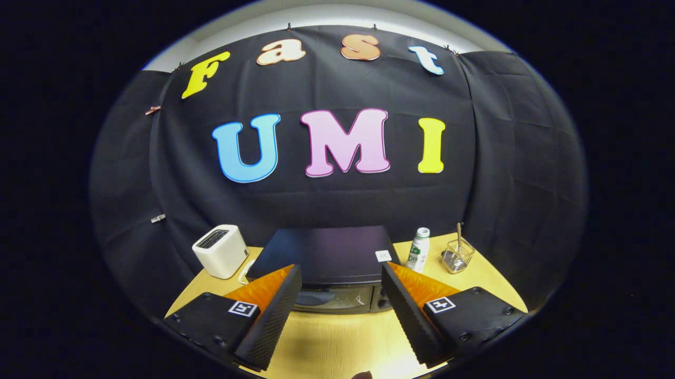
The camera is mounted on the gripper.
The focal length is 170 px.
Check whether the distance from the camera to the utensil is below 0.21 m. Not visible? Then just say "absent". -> No.
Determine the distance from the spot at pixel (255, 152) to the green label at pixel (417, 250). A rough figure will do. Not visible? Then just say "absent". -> ~0.77 m.
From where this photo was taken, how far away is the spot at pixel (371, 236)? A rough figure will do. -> ~0.43 m.
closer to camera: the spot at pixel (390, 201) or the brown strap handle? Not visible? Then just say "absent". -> absent
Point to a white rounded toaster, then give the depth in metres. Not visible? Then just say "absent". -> (221, 250), 0.45 m
